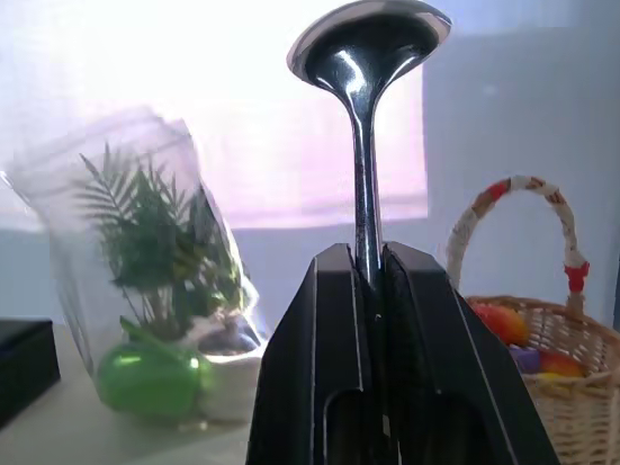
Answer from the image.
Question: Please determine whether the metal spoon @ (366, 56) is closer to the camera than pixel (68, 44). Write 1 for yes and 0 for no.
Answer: 1

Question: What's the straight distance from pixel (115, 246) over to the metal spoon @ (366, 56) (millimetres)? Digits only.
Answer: 318

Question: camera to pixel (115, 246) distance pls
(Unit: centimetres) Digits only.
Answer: 36.6

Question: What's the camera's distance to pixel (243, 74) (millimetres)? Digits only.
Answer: 739

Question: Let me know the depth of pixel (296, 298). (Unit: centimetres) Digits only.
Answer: 7.3

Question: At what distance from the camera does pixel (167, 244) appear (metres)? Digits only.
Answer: 0.376

